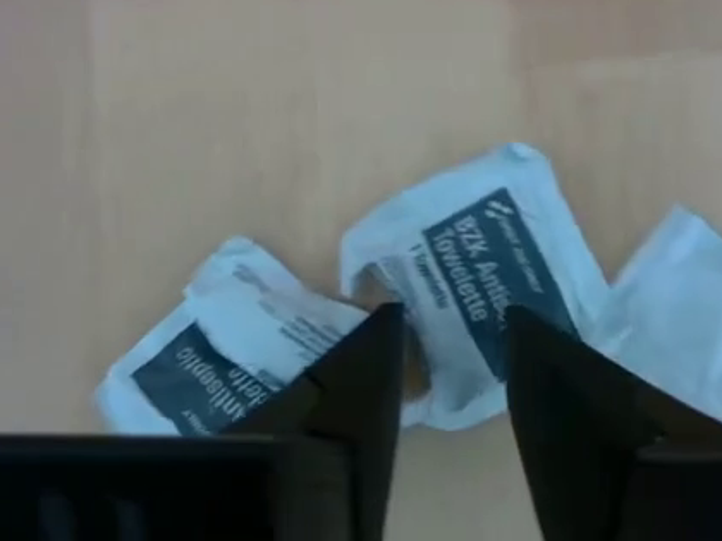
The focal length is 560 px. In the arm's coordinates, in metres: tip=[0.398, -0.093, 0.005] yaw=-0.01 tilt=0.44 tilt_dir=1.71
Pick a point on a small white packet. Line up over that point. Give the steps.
Small white packet: pixel (471, 246)
Where the gripper would land: (452, 332)
Offset right in the image: about 0.004 m
Offset up in the image: about 0.018 m
Image right, in the arm's axes = (cos(yaw), sin(yaw)) = (cos(-0.01), sin(-0.01)) = (1.000, -0.010)
Image up, in the arm's axes = (-sin(yaw), cos(yaw)) = (0.010, 1.000)
Move = offset right * image right + offset up * image up = 0.004 * (1.000, -0.010) + 0.018 * (0.010, 1.000) = (0.004, 0.018) m
New position = tip + move = (0.398, -0.093) + (0.004, 0.018) = (0.402, -0.075) m
Distance to move = sqrt(0.004^2 + 0.018^2) = 0.018 m
Lined up already (within 0.02 m)? 0.018 < 0.02, so yes
